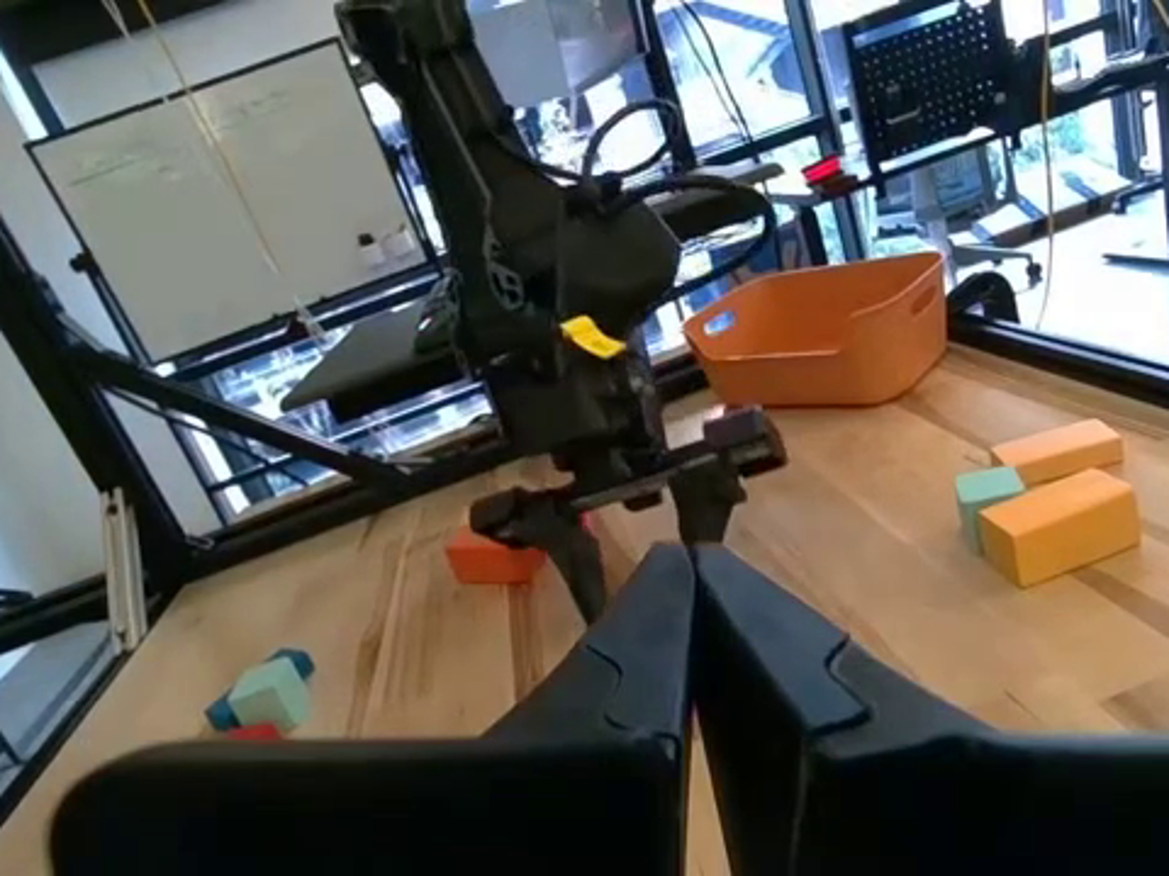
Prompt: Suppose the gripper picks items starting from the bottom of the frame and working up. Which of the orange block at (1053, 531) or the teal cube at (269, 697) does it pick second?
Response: The orange block.

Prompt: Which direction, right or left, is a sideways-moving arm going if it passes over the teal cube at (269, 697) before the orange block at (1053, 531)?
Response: Right.

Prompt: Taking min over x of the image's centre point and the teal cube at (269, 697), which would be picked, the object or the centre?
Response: The object.

